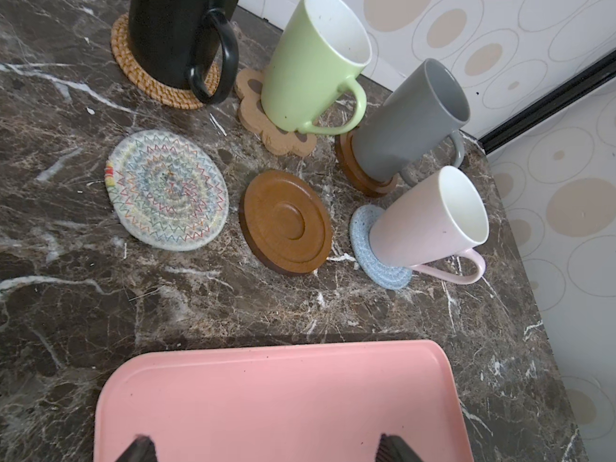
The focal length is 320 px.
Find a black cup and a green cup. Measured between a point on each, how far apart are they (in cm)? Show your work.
Black cup: at (178, 24), depth ≈ 25.9 cm
Green cup: at (322, 53), depth ≈ 28.2 cm
Difference in the image plane ≈ 12.3 cm
Depth difference = 28.2 − 25.9 = 2.3 cm
Straight-line distance = √(difference in the image plane² + depth difference²) = √(12.3² + 2.3²) = 12.5 cm
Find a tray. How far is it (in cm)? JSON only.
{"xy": [266, 424], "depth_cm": 25.8}
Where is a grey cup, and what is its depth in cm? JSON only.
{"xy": [422, 114], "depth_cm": 34.5}
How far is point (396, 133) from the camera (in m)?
0.373
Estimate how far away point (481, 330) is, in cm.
47.0
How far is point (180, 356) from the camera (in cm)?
23.1
